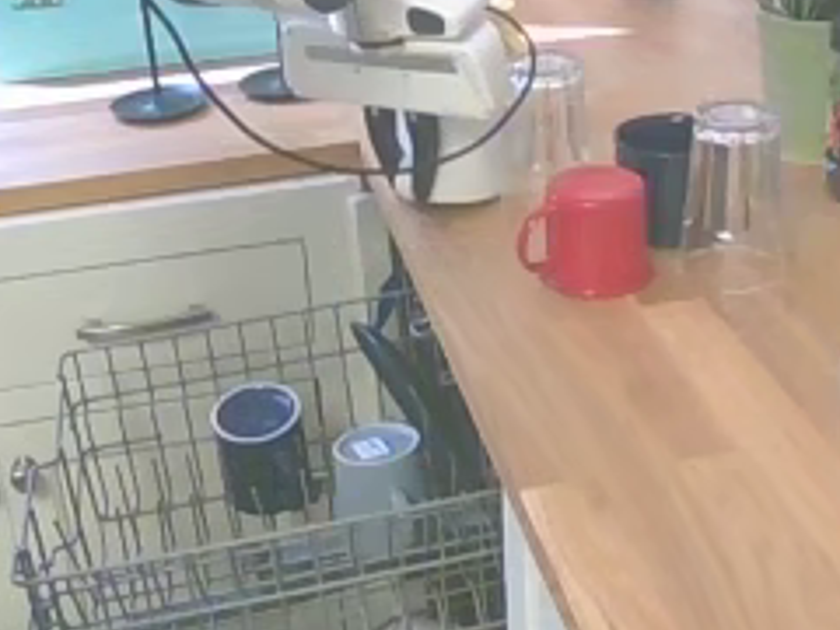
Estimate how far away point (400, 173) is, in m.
1.181
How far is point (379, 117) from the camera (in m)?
1.154
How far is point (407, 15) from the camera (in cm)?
105.2
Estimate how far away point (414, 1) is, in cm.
105.1
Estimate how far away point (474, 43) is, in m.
1.061
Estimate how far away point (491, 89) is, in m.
1.078
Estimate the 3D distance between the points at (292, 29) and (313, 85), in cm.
5.3
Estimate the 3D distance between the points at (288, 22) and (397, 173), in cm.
15.9
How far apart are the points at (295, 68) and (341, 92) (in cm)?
4.5
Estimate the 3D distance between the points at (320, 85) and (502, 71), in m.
0.164
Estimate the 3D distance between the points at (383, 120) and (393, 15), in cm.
12.6
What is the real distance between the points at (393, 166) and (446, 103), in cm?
10.1
